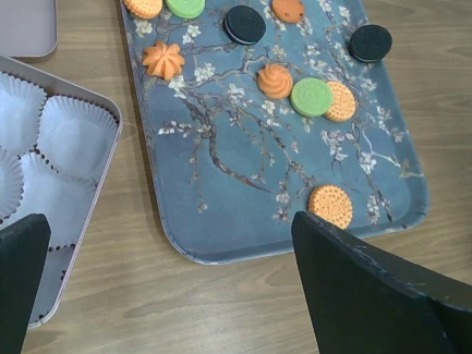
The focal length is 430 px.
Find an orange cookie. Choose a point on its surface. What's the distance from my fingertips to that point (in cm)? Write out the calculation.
Where the fingertips would meet: pixel (168, 222), depth: about 14.9 cm
Orange cookie: pixel (330, 204), depth: about 42.8 cm
Forward = object depth - fingertip depth = 42.8 - 14.9 = 27.9 cm
Right of the fingertips: about 16.0 cm
Down from the fingertips: about 1.5 cm
Distance = sqrt(forward^2 + right^2 + down^2) = sqrt(27.9^2 + 16.0^2 + 1.5^2) = 32.2 cm
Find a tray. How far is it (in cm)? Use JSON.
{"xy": [239, 162], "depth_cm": 42.3}
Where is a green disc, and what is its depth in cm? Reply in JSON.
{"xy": [185, 0], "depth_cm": 45.2}
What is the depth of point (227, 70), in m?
0.451
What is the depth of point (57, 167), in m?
0.351
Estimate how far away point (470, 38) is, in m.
0.606
